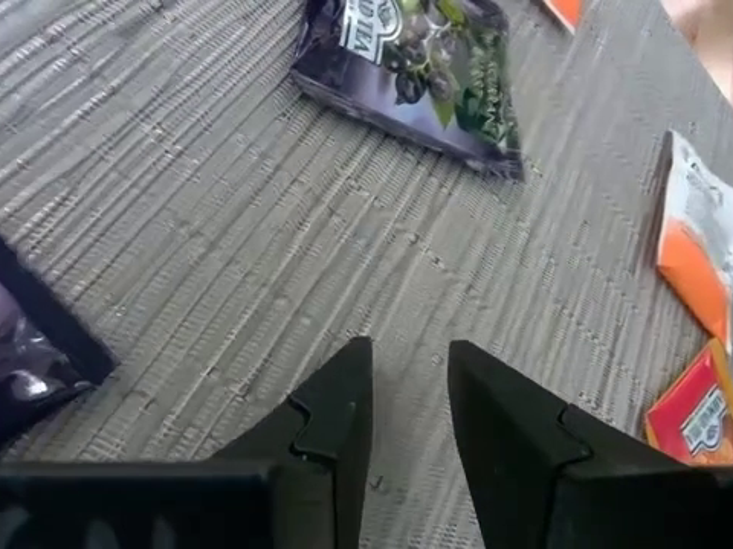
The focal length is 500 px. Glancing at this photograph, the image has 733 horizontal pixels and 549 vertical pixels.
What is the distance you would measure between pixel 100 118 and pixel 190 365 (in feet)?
0.16

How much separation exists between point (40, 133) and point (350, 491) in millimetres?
81

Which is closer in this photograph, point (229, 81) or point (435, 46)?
point (229, 81)

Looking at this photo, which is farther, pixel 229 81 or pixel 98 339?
pixel 229 81

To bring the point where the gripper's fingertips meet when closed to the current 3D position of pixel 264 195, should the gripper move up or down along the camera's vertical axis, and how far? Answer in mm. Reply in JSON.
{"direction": "up", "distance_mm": 37}

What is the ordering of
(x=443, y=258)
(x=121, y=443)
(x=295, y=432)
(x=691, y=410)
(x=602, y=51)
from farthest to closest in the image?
(x=602, y=51)
(x=691, y=410)
(x=443, y=258)
(x=121, y=443)
(x=295, y=432)

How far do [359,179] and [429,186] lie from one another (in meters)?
0.02

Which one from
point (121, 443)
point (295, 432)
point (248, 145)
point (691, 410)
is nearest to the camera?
point (295, 432)

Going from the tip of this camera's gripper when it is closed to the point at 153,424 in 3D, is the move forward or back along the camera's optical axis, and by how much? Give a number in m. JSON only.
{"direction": "back", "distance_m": 0.022}

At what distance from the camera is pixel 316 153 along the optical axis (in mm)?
117

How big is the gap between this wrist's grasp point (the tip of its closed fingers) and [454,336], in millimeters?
21

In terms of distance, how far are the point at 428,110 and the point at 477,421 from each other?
86 mm

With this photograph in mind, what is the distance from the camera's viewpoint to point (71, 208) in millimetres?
88

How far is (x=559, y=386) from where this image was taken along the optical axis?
14.5 cm

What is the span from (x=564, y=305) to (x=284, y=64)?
10.7 cm

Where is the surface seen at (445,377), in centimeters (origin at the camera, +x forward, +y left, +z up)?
(12.3, -2.0, -2.6)

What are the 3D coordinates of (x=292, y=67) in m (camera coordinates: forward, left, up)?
(0.114, 0.017, 0.048)

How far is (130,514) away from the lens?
0.04 meters

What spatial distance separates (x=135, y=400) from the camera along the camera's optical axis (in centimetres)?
8.7

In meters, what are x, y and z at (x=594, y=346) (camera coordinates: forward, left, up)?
(0.158, -0.074, -0.023)

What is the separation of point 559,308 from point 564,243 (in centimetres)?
2.3

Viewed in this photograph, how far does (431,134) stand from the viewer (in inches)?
5.35

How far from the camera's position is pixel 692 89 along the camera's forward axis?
241 millimetres

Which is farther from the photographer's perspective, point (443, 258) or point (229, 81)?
point (443, 258)

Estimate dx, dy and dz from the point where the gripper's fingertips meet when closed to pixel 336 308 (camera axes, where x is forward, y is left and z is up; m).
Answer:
(0.002, 0.019, 0.012)

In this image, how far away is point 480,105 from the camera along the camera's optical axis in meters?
0.15

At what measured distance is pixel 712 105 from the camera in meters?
0.25
